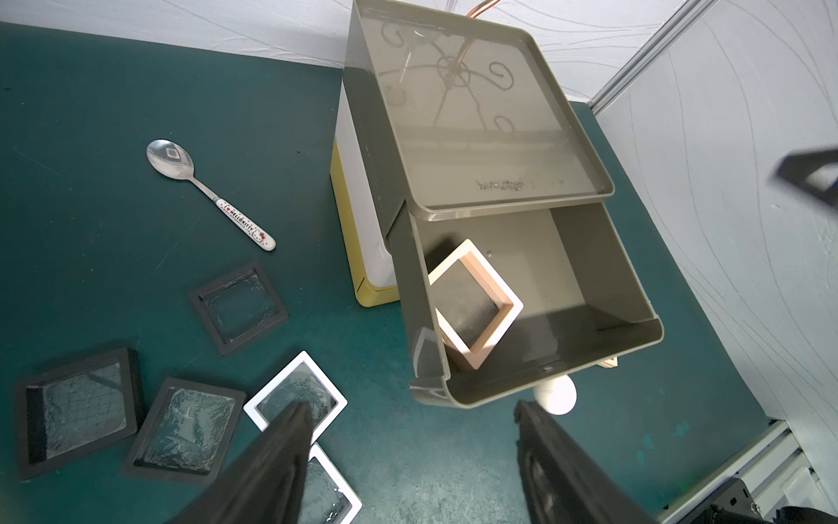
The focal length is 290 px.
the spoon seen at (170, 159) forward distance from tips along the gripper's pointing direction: 0.280 m.
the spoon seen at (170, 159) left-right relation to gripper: Left.
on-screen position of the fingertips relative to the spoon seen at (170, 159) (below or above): Below.
